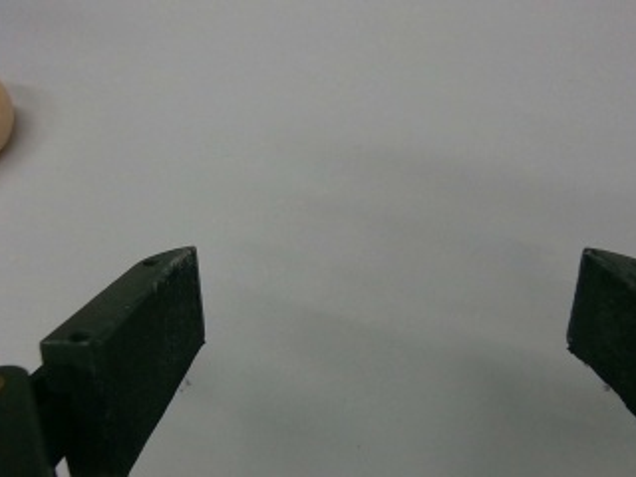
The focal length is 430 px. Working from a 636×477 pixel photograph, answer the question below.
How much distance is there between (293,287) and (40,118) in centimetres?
13.8

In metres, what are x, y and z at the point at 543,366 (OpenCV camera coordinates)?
(0.062, 0.035, 0.115)

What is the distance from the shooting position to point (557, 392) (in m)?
0.111

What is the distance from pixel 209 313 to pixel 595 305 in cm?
10.2

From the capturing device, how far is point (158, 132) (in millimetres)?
178

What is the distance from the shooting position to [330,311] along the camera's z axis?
0.425 ft

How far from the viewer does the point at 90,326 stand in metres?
0.064

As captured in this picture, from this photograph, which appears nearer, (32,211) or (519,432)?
(519,432)

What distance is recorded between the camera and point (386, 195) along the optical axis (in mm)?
151

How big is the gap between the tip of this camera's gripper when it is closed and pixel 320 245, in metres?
0.035

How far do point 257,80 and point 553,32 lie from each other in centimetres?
14.1

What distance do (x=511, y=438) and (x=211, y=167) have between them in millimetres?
132

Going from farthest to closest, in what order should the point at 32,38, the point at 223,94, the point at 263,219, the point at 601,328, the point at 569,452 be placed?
the point at 32,38 > the point at 223,94 > the point at 263,219 > the point at 569,452 > the point at 601,328

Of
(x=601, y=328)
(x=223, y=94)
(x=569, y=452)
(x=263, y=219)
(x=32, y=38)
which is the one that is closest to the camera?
(x=601, y=328)

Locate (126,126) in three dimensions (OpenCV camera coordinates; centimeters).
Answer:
(-7.8, -4.6, 18.2)

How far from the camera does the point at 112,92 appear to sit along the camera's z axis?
19.4cm

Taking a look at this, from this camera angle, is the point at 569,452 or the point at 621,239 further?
the point at 621,239

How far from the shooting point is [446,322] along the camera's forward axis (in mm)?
124

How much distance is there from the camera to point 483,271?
0.433 ft

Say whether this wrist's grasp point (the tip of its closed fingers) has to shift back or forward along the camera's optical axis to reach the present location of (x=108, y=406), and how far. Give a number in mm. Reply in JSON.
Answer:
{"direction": "back", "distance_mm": 49}

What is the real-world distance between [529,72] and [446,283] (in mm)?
113

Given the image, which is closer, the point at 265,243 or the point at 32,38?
the point at 265,243

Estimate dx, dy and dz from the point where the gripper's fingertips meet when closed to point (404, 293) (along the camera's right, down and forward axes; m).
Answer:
(0.010, 0.010, 0.019)

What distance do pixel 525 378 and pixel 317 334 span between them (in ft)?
0.193

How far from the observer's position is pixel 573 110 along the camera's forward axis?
0.167 m

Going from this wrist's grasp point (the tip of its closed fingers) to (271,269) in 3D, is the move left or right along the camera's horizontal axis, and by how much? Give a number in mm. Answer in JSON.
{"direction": "left", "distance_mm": 31}

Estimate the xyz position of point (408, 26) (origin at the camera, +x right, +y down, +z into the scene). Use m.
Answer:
(0.044, -0.103, 0.206)
